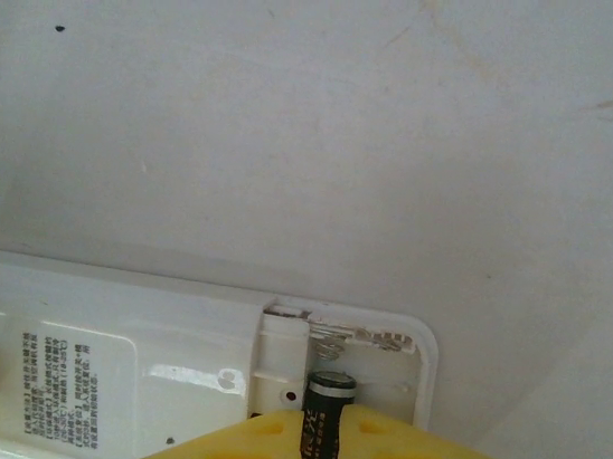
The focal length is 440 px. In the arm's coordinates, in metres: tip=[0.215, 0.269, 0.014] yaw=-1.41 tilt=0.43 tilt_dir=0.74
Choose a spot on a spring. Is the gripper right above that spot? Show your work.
Spring: pixel (330, 350)
Where the gripper would land: (320, 424)
Error right in the picture ≈ 0.002 m
Error up in the picture ≈ 0.016 m
Picture right, in the arm's axes = (cos(yaw), sin(yaw)) = (cos(-1.41), sin(-1.41)) = (0.160, -0.987)
Picture up, in the arm's axes = (-sin(yaw), cos(yaw)) = (0.987, 0.160)
Move = error right · picture right + error up · picture up = 0.002 · (0.160, -0.987) + 0.016 · (0.987, 0.160) = (0.016, 0.001) m
Goal = tip + move = (0.215, 0.269) + (0.016, 0.001) = (0.231, 0.270) m
Length of the move = √(0.016² + 0.001²) = 0.016 m
Lined up (within 0.02 m)? 0.016 < 0.02, so yes
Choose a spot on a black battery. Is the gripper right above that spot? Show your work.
Black battery: pixel (328, 393)
Where the gripper would land: (320, 424)
Error right in the picture ≈ 0.004 m
Error up in the picture ≈ 0.010 m
Picture right, in the arm's axes = (cos(yaw), sin(yaw)) = (cos(-1.41), sin(-1.41)) = (0.160, -0.987)
Picture up, in the arm's axes = (-sin(yaw), cos(yaw)) = (0.987, 0.160)
Move = error right · picture right + error up · picture up = 0.004 · (0.160, -0.987) + 0.010 · (0.987, 0.160) = (0.011, -0.002) m
Goal = tip + move = (0.215, 0.269) + (0.011, -0.002) = (0.226, 0.267) m
Length of the move = √(0.011² + (-0.002)²) = 0.011 m
Lined up (within 0.02 m)? 0.011 < 0.02, so yes
